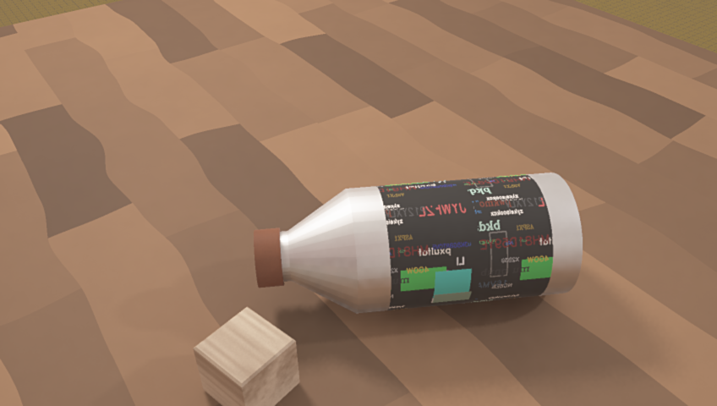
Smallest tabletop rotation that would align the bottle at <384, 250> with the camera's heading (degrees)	83
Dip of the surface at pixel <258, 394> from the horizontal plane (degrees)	90
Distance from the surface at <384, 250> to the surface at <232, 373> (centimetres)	8.8
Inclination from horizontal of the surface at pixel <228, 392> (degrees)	90
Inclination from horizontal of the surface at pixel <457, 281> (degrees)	84
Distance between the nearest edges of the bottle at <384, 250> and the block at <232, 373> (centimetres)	1.7
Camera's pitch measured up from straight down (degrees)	52
